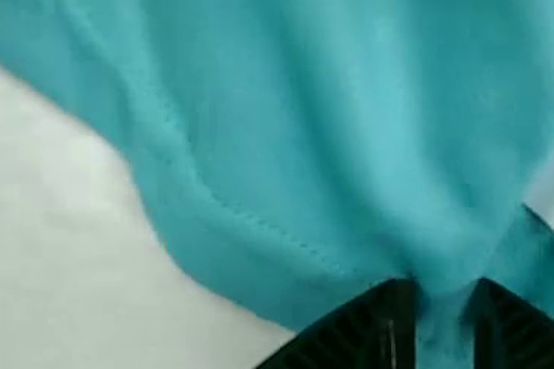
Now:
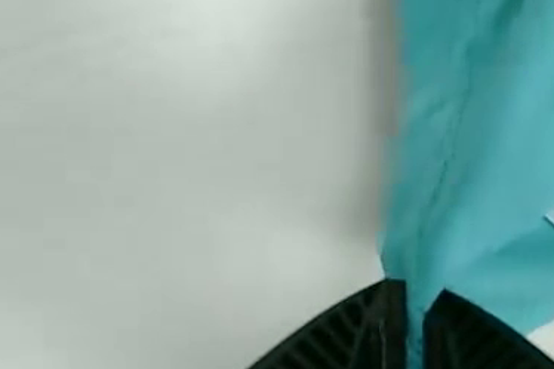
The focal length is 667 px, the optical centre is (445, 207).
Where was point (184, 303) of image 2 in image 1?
out of view
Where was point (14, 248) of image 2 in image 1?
out of view
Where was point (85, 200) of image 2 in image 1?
out of view
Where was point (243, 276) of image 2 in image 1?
out of view
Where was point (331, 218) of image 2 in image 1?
out of view
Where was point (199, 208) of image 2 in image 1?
out of view
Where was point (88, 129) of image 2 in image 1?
out of view
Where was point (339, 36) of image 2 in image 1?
out of view
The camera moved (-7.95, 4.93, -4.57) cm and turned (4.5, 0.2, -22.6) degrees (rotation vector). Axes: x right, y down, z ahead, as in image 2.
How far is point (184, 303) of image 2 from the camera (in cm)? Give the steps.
Same point in image 1: out of view, so can't triangulate
Depth by eye: about 22.7 cm
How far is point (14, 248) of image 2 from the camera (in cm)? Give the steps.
Same point in image 1: out of view, so can't triangulate
Depth by eye: about 23.1 cm
